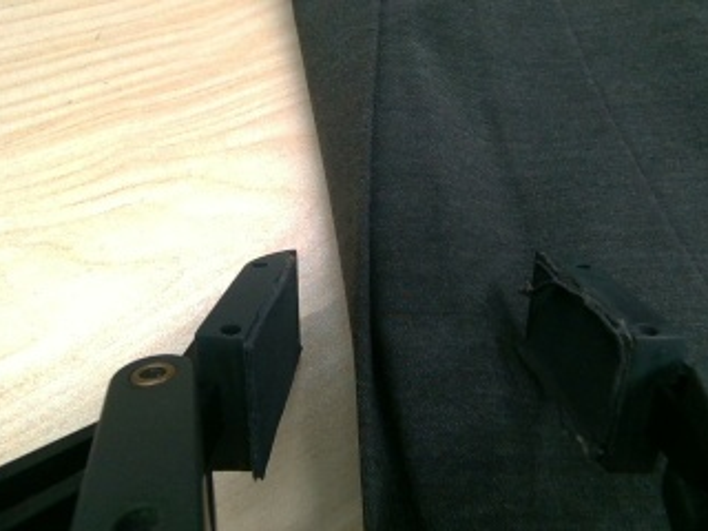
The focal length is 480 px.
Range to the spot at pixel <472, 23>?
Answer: About 17 centimeters.
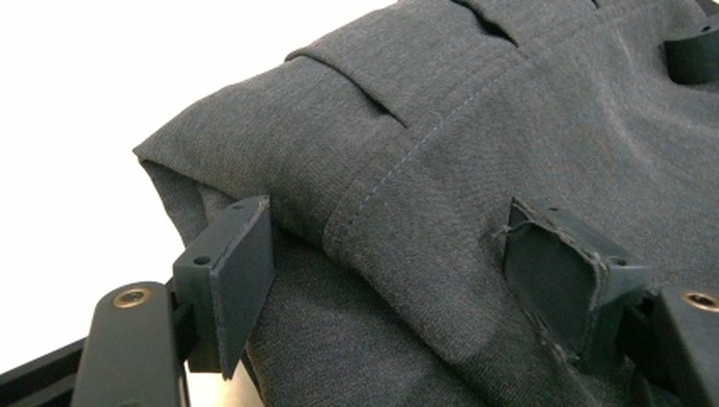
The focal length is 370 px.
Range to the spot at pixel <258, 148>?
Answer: About 11 centimeters.
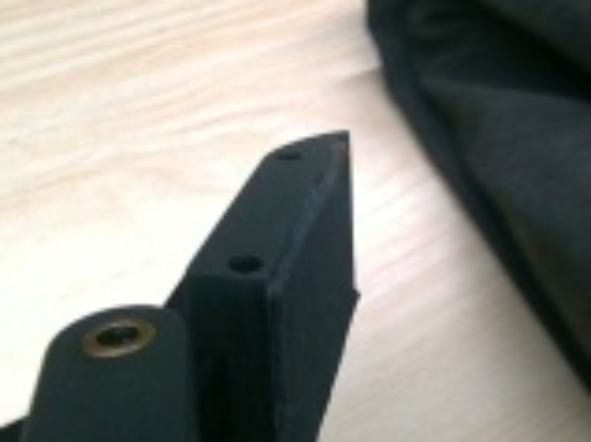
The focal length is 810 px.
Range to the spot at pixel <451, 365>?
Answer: About 17 centimeters.
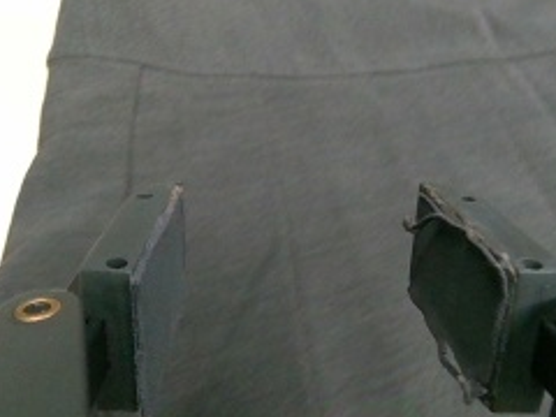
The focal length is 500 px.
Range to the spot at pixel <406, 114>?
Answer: About 23 centimeters.
